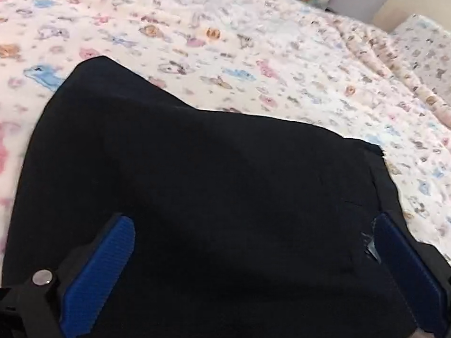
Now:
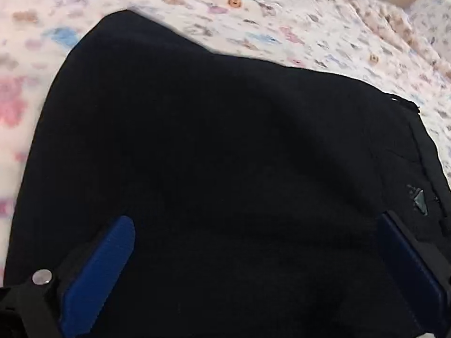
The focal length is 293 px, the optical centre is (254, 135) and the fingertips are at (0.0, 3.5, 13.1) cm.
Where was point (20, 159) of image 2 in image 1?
[6, 205]
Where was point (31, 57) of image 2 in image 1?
[14, 98]
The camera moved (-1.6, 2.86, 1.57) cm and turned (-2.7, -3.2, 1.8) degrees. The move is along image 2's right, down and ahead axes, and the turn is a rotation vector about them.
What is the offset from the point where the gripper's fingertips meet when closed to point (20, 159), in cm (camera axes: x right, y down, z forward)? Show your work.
Same point in image 1: (6, 205)
Lens distortion: too large to triangulate
Estimated depth ≈ 12.0 cm
Right of the camera ≈ -12.7 cm
Down from the camera ≈ 1.3 cm
From the fingertips = (right, down, depth) - fingertips = (-12.7, 1.3, 12.0) - (0.0, 3.5, 13.1) = (-12.7, -2.2, -1.1) cm
Is that point where the fingertips would close? no
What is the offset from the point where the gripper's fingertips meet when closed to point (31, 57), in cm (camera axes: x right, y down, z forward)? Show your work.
Same point in image 1: (14, 98)
Lens distortion: too large to triangulate
Estimated depth ≈ 17.9 cm
Right of the camera ≈ -18.1 cm
Down from the camera ≈ -6.3 cm
From the fingertips = (right, down, depth) - fingertips = (-18.1, -6.3, 17.9) - (0.0, 3.5, 13.1) = (-18.1, -9.8, 4.8) cm
Is that point where the fingertips would close? no
